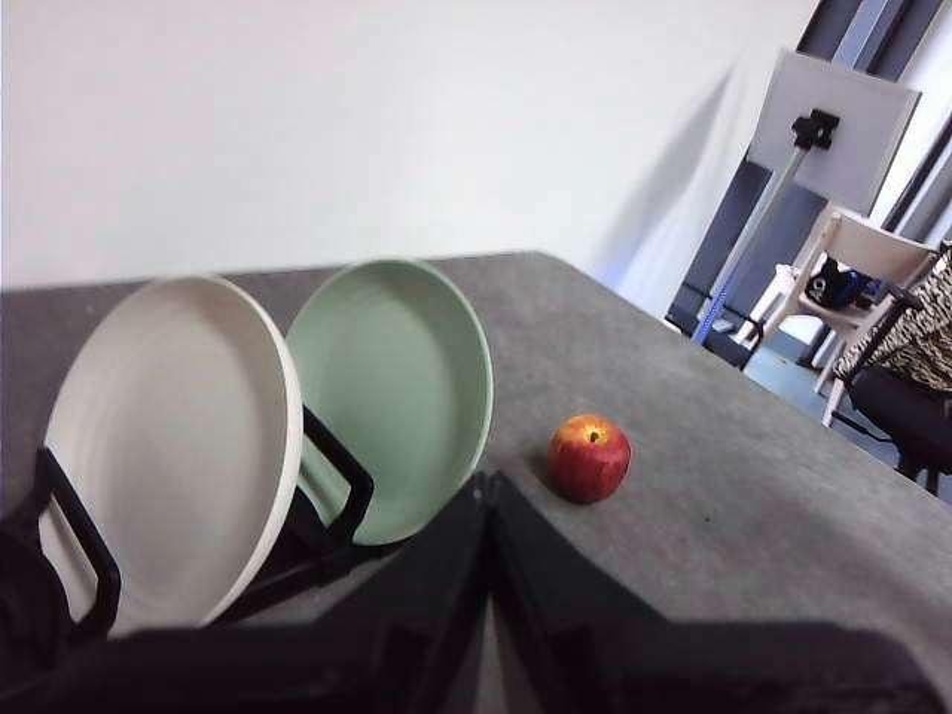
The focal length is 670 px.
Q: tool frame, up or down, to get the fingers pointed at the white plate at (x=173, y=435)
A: Down
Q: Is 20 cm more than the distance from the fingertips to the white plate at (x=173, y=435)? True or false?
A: False
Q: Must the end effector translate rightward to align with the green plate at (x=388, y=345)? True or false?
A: False
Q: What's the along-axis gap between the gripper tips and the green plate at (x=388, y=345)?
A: ~35.8 cm
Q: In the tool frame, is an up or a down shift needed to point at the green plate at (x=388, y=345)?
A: Down
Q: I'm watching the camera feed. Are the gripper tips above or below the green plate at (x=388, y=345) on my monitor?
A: Below
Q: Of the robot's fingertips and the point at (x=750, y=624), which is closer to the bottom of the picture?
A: The point at (x=750, y=624)
